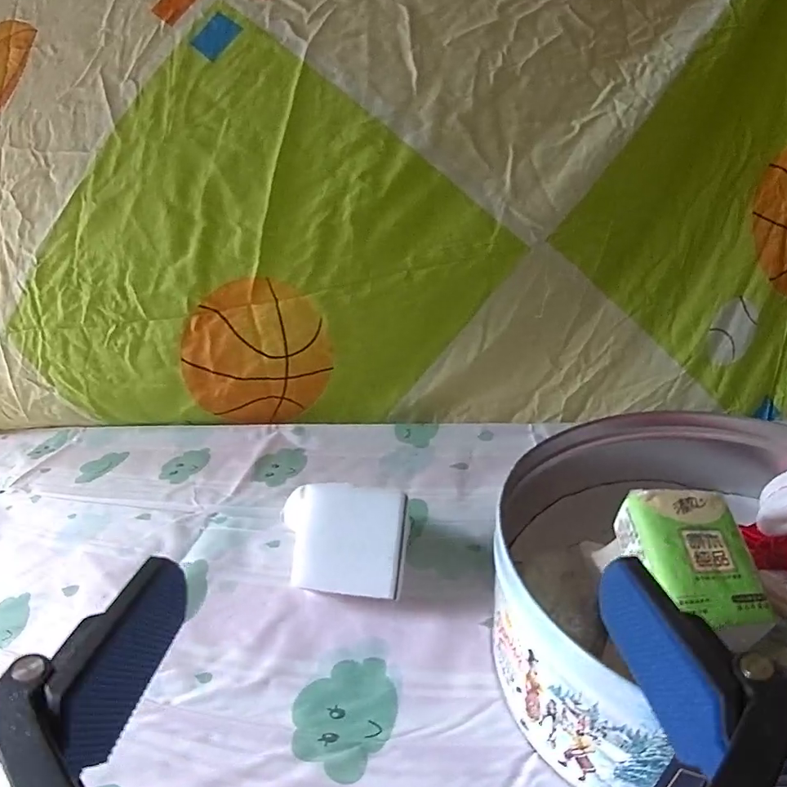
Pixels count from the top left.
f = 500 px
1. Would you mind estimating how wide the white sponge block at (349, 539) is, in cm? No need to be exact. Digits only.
6
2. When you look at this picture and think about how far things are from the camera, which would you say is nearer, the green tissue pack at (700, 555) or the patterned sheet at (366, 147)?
green tissue pack
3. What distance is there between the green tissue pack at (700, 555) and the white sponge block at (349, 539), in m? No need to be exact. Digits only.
0.17
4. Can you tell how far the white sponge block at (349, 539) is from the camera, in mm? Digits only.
248
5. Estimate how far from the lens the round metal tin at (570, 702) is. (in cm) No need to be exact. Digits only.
14
